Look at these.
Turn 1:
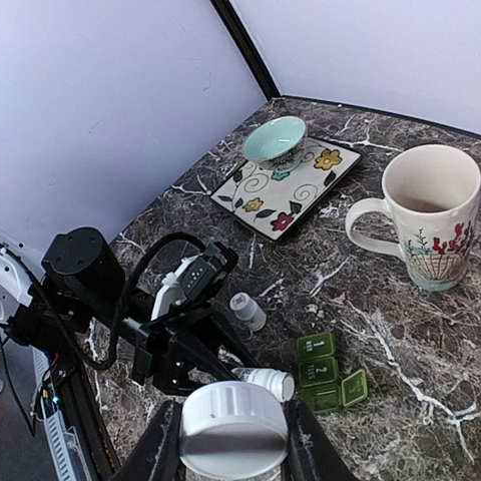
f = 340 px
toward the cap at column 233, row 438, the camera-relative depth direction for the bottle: closer
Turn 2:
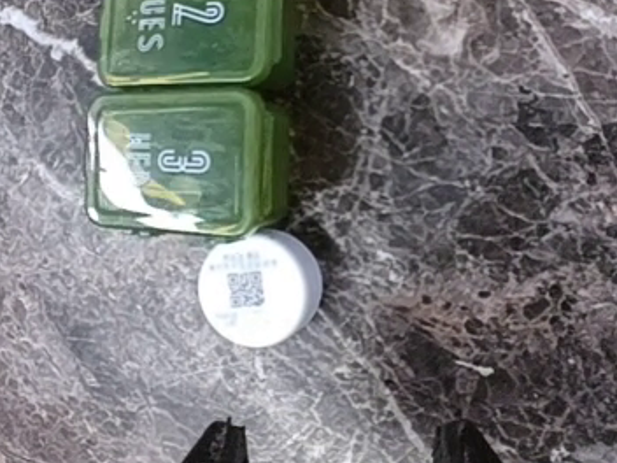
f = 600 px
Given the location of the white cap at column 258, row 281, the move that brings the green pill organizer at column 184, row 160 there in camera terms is 1.3 centimeters right, 2.6 centimeters down and 1.1 centimeters forward.
